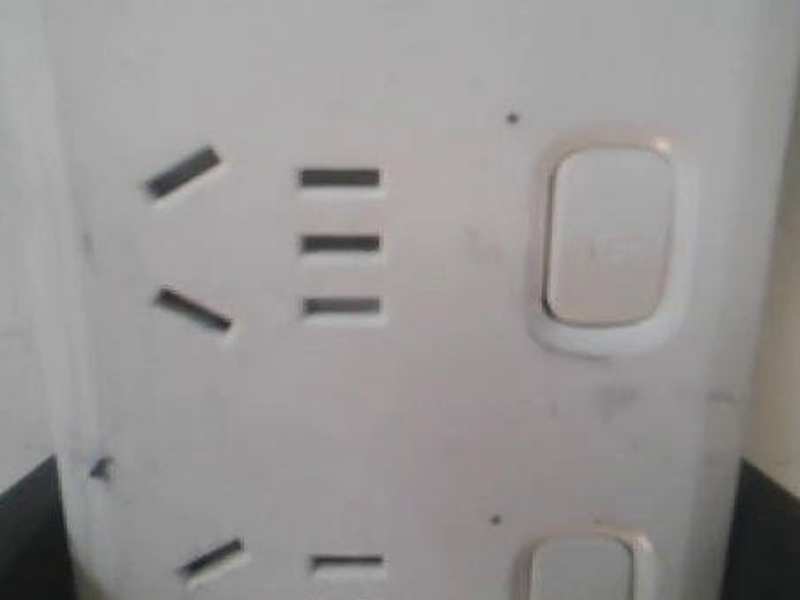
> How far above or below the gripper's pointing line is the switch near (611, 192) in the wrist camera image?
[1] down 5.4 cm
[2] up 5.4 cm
[2] up 5.4 cm
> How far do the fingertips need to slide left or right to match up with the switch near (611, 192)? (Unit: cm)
right 1.5 cm
